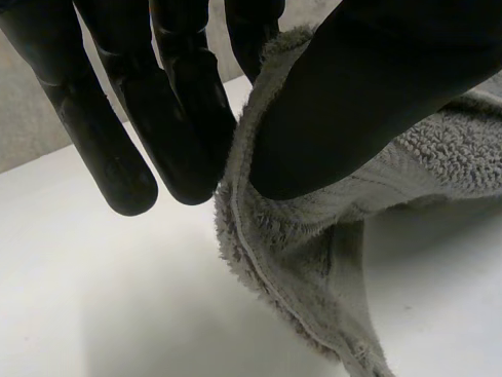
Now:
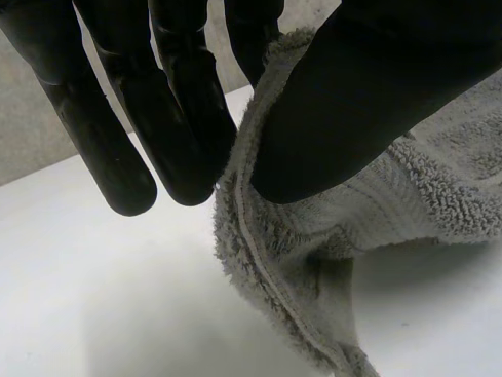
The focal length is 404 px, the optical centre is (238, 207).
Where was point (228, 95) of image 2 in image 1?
[228, 84]
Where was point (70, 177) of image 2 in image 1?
[69, 166]
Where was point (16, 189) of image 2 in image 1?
[14, 177]
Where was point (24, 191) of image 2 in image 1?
[21, 179]
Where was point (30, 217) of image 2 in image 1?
[27, 205]
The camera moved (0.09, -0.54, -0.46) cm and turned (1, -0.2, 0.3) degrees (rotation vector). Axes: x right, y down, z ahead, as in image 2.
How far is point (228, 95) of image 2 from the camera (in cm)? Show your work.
Match in image 1: (228, 84)
Lens distortion: small
With the camera's turn undone = (228, 84) rotated by (-1, 0.2, -0.3) degrees = (229, 92)
Shift in y = 92 - 95 = -3 px, too small to triangulate
Depth by eye ≈ 70.5 cm
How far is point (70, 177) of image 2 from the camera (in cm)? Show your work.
Match in image 1: (69, 166)
Lens distortion: small
With the camera's turn undone = (69, 166) rotated by (-1, 0.2, -0.3) degrees = (71, 174)
Shift in y = 174 - 177 = -3 px, too small to triangulate
Depth by eye ≈ 57.3 cm
